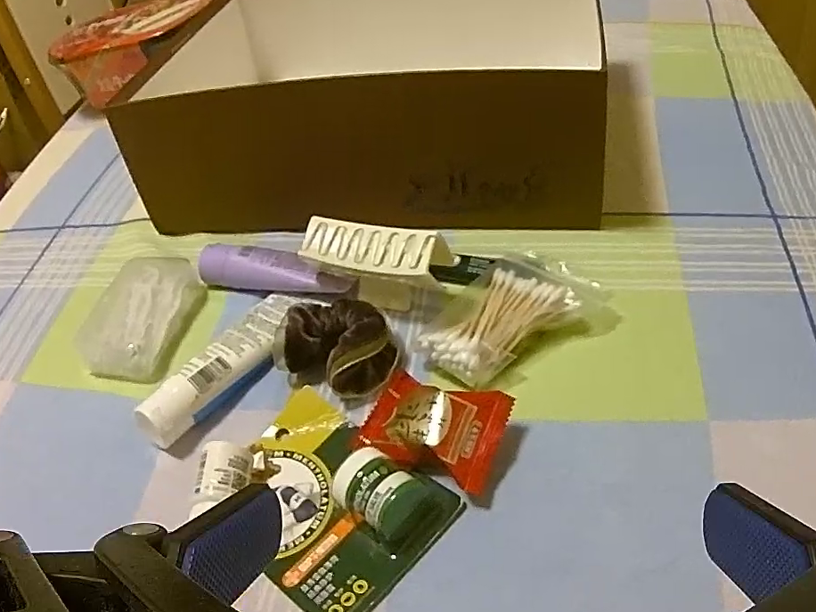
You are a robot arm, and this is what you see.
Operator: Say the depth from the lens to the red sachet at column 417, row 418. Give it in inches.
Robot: Approximately 12.1 inches.
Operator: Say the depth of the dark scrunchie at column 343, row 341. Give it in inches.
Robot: Approximately 13.4 inches.
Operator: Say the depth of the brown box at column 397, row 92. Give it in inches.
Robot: Approximately 14.6 inches.
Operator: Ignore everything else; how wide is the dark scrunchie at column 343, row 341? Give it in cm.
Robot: Around 6.5 centimeters, I'd say.
